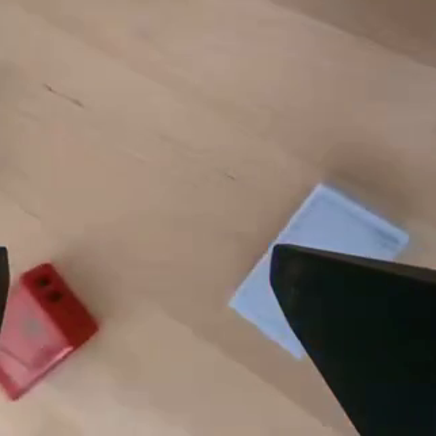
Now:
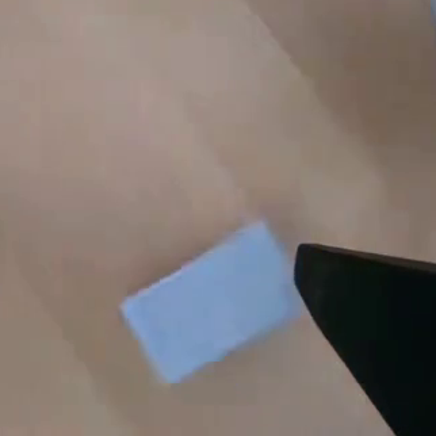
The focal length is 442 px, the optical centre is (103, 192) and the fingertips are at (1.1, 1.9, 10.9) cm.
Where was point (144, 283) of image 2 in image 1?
[245, 275]
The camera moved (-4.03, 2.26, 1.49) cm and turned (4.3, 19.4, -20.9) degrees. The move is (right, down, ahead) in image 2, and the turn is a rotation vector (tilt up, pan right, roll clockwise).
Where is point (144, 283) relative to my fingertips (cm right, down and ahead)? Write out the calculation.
Match in image 1: (245, 275)
Lens distortion: small
Without the rotation = (245, 275) rotated by (-4.3, -19.4, 20.9) degrees = (51, 324)
Shift in x = 51 - 144 = -93 px
Pixels from centre = 51 - 103 = -52 px
Depth = (focal length * move right - pixels from centre * move ahead) / shift = (442 * (-4.03) - (-52) * 1.49) / (-93) = (-1781.26 - (-77.48)) / (-93) = -1703.78 / (-93) = 18.3 cm
Right of the camera = (x - centre x) * depth / focal length = (144 - 103) * 18.3 / 442 = 1.7 cm
Down from the camera = (y - centre y) * depth / focal length = (283 - 192) * 18.3 / 442 = 3.8 cm
Offset = (right, down, depth) - fingertips = (1.7, 3.8, 18.3) - (1.1, 1.9, 10.9) = (0.6, 1.9, 7.4) cm
If I closed now, would that point be between the fingertips? no
